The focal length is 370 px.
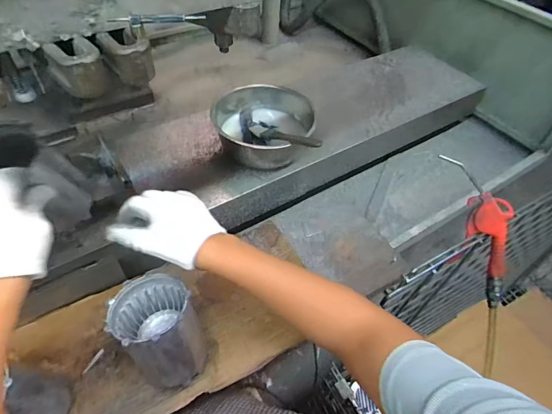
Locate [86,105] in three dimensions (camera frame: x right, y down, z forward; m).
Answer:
(-0.476, -0.255, 0.917)

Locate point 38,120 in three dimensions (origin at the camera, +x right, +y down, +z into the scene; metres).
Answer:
(-0.627, -0.229, 0.965)

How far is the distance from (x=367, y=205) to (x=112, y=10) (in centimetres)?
64.8

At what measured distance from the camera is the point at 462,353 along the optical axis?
1.077 m

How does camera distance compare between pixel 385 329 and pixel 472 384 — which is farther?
pixel 385 329

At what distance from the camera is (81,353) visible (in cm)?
49.7

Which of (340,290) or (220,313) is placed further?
(220,313)

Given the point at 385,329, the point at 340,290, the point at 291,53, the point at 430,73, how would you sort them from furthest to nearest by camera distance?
the point at 291,53, the point at 430,73, the point at 340,290, the point at 385,329

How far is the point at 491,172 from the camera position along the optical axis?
3.250 feet

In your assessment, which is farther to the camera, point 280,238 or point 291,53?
point 291,53

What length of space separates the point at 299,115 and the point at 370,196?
0.259 metres

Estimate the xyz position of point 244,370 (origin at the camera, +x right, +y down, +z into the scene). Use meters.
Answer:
(-0.043, 0.223, 0.499)

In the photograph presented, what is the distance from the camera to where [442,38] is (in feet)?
3.735

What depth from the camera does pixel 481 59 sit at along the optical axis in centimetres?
98.9

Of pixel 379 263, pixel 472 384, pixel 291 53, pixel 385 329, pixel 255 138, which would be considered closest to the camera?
pixel 472 384

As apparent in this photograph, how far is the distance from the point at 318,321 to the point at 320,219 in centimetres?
28.6

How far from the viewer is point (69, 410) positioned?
0.444 meters

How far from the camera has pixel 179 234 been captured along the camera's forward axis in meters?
0.421

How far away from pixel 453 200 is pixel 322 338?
23.39 inches

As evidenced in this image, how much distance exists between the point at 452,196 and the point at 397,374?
61.6cm

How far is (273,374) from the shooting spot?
127.6 cm

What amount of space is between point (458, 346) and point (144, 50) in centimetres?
116.3

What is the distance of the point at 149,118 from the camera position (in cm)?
97.7
